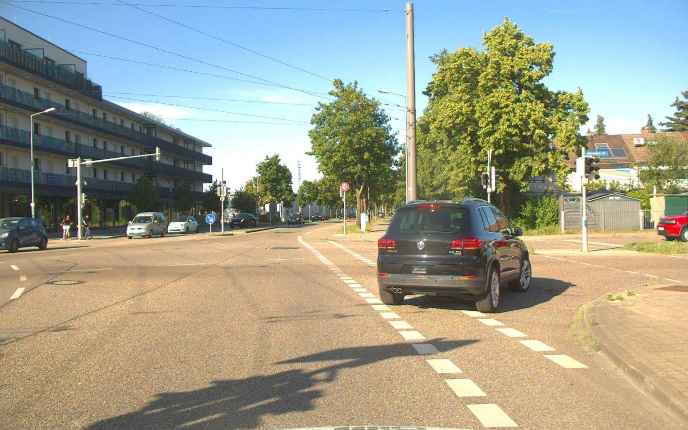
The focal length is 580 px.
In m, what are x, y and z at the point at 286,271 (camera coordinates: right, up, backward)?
(-1.57, -1.42, -14.32)

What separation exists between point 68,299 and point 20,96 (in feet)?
145

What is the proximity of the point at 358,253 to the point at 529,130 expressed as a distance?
1432 centimetres

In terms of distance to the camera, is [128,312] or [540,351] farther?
[128,312]

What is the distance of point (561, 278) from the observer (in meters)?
12.8

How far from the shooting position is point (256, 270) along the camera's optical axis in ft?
49.3

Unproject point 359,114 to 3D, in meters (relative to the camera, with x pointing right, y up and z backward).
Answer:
(0.84, 7.76, -48.36)

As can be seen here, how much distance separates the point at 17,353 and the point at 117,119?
63.8 metres

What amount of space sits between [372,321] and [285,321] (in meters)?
1.21

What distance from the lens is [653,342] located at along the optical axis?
20.1 ft

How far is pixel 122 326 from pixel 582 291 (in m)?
8.05

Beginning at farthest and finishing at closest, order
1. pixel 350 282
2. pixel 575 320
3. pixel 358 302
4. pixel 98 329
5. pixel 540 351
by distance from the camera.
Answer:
pixel 350 282 → pixel 358 302 → pixel 575 320 → pixel 98 329 → pixel 540 351

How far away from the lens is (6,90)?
149 feet

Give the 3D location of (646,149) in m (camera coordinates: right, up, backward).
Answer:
(23.11, 4.61, -45.01)

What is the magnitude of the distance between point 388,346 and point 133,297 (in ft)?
18.4

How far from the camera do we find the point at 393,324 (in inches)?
307

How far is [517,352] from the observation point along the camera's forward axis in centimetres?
622

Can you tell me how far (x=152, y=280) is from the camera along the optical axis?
1253 centimetres

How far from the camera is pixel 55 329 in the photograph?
7.46 meters

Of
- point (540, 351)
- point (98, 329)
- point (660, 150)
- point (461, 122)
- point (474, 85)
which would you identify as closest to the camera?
point (540, 351)

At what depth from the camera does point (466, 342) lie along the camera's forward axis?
6775mm

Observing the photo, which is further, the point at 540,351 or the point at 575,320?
the point at 575,320

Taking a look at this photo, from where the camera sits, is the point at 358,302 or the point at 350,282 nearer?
the point at 358,302
